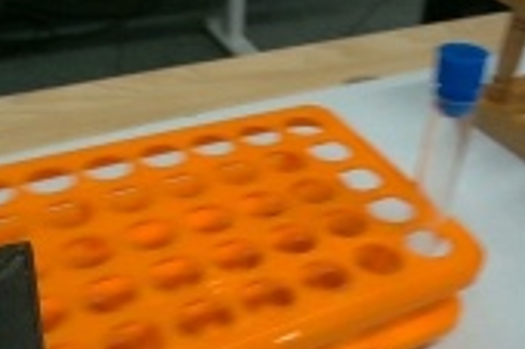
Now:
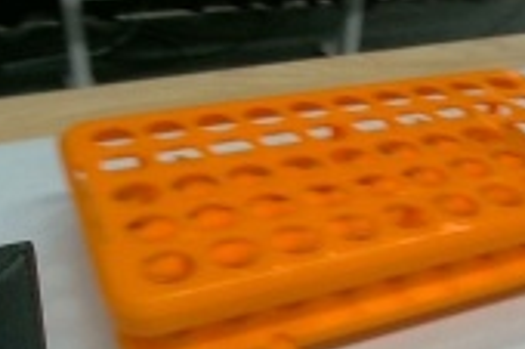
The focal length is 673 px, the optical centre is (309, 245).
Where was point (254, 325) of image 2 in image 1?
out of view
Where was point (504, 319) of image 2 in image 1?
out of view
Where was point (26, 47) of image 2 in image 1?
out of view
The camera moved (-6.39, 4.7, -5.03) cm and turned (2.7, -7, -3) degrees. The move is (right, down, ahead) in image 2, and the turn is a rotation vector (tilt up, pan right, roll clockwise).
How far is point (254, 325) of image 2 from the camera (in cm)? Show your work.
Match in image 1: out of view, so can't triangulate
Depth ≈ 23.5 cm
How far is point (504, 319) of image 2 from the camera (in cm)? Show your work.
Match in image 1: out of view, so can't triangulate
Depth ≈ 28.3 cm
